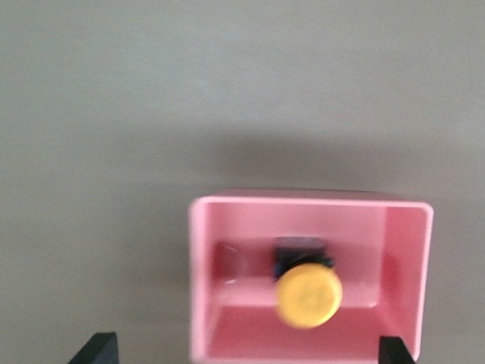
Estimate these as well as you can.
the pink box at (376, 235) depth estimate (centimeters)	34
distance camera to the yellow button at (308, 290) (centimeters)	26
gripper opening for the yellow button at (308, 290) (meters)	0.04
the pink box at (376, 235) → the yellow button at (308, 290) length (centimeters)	10
